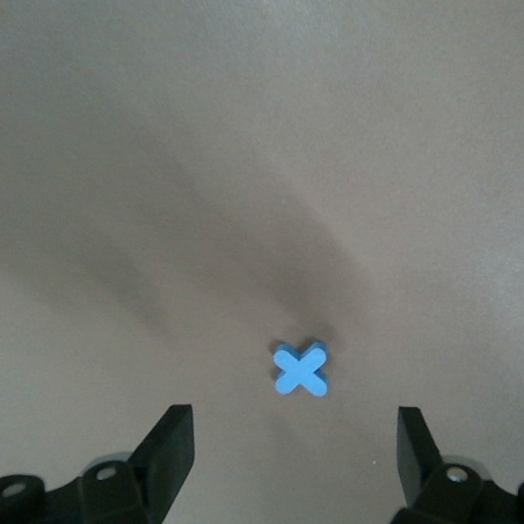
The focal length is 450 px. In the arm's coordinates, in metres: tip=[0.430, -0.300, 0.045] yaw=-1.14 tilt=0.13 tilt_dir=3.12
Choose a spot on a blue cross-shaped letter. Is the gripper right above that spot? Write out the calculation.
Blue cross-shaped letter: pixel (299, 366)
Spot straight below the gripper: (305, 384)
Offset right in the picture ≈ -0.003 m
Offset up in the picture ≈ 0.009 m
Picture right, in the arm's axes = (cos(yaw), sin(yaw)) = (cos(-1.14), sin(-1.14)) = (0.418, -0.909)
Picture up, in the arm's axes = (-sin(yaw), cos(yaw)) = (0.909, 0.418)
Move = offset right × picture right + offset up × picture up = -0.003 × (0.418, -0.909) + 0.009 × (0.909, 0.418) = (0.007, 0.006) m
New position = tip + move = (0.430, -0.300) + (0.007, 0.006) = (0.437, -0.294) m
Length of the move = √(0.007² + 0.006²) = 0.009 m
Lined up (within 0.02 m)? 0.009 < 0.02, so yes
